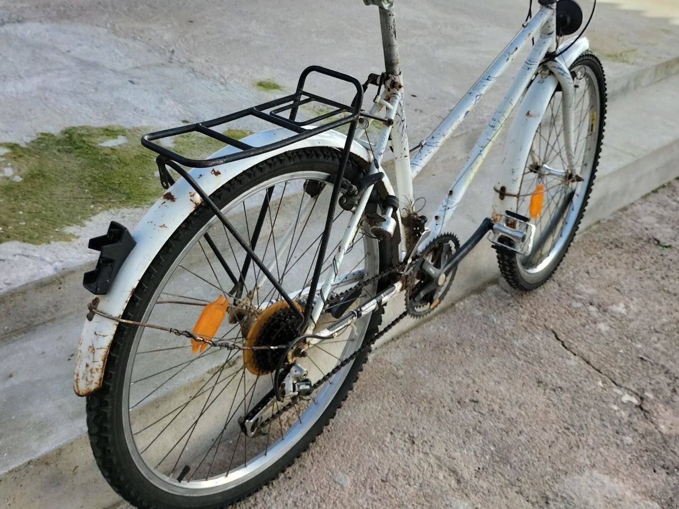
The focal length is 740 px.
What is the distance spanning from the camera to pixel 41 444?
171 cm

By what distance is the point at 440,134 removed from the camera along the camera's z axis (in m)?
2.07

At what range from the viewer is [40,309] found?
2.05 meters

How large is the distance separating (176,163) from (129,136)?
150 cm

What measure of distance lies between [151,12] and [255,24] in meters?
0.58

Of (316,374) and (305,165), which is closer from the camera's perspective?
(305,165)

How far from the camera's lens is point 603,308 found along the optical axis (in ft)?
9.15

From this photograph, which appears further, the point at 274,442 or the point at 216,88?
the point at 216,88

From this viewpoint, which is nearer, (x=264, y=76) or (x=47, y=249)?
(x=47, y=249)

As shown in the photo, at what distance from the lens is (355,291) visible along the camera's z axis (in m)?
1.95

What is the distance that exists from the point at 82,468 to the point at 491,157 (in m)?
2.20

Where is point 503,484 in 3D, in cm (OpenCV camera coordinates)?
(44, 61, 201)

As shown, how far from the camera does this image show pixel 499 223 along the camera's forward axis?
7.79ft

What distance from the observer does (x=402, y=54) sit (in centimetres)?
398

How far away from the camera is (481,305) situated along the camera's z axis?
107 inches

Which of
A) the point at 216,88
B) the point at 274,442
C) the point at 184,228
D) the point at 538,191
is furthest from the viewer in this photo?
the point at 216,88

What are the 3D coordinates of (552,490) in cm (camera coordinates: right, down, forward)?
(57, 63, 200)

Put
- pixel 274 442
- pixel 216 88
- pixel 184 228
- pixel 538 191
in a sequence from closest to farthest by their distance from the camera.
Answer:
pixel 184 228
pixel 274 442
pixel 538 191
pixel 216 88

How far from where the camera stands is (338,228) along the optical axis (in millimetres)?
2222

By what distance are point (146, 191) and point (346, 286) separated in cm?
87

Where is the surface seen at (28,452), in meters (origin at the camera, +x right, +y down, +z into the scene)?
(-0.68, 0.43, 1.69)

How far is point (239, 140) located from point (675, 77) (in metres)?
4.01

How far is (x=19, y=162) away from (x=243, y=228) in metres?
0.83
